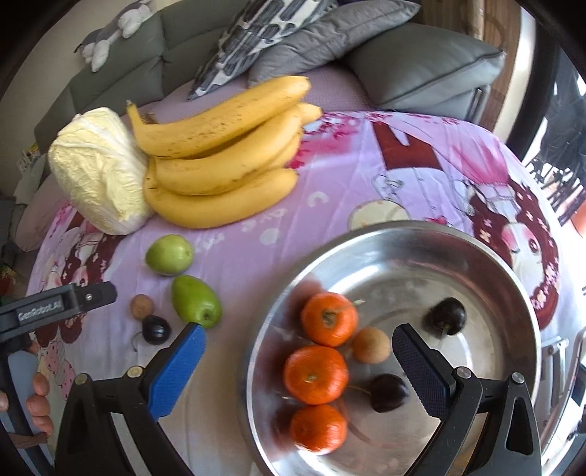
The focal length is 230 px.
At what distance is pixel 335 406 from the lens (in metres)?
0.134

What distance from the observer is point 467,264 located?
146 mm

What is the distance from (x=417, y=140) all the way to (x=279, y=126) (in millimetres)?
194

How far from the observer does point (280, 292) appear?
0.148 meters

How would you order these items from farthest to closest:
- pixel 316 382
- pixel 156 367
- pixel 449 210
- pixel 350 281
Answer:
pixel 449 210
pixel 350 281
pixel 316 382
pixel 156 367

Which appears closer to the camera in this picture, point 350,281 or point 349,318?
point 349,318

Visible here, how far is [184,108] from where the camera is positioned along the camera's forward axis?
1.286 ft

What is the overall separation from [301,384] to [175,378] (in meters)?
0.075

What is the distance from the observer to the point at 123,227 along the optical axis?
0.211 meters

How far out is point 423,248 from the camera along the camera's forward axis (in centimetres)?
15.8

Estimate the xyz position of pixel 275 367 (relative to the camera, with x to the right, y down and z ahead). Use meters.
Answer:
(-0.015, 0.075, 0.141)

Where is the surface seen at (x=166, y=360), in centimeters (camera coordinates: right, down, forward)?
(-5.1, 4.0, 7.1)

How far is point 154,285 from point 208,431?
0.493ft

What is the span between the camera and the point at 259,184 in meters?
0.208

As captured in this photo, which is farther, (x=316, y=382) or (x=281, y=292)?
(x=281, y=292)

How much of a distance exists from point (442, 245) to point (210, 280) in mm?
200

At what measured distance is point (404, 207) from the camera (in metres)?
0.196
